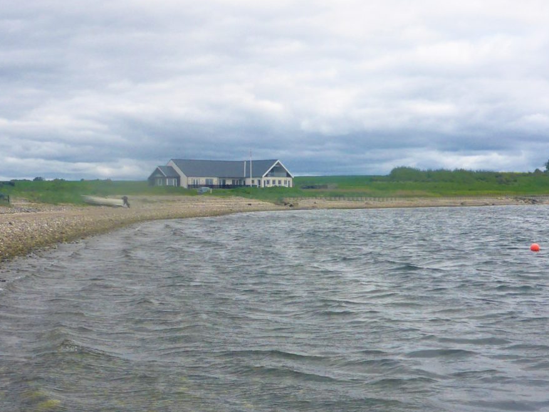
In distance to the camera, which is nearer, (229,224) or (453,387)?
(453,387)

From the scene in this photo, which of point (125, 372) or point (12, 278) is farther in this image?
point (12, 278)

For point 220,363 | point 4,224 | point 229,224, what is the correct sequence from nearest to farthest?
point 220,363 < point 4,224 < point 229,224

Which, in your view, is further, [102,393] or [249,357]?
[249,357]

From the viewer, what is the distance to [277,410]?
802 cm

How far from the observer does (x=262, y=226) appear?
54.6 metres

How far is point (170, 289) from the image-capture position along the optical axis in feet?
59.9

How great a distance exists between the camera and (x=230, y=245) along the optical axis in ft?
116

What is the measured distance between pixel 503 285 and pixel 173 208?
57287 millimetres

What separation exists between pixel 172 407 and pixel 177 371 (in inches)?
69.1

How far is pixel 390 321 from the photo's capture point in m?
14.3

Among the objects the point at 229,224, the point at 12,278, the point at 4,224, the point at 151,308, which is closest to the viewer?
the point at 151,308

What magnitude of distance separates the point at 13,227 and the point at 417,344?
29878 millimetres

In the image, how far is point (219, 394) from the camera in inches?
339

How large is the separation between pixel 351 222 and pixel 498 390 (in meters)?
53.7

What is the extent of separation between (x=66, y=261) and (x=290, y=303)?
10.9 m

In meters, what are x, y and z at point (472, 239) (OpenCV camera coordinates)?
(11.67, 2.03, 41.46)

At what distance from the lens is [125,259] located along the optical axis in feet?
84.6

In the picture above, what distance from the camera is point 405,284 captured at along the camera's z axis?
67.4 ft

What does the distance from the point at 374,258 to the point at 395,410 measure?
21.2 metres

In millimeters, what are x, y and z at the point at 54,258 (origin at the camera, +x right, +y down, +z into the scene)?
(-8235, 1966, 25179)

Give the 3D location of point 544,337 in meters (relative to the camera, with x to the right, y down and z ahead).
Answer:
(4.85, 2.39, 12.64)

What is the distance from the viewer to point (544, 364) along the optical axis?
1060cm
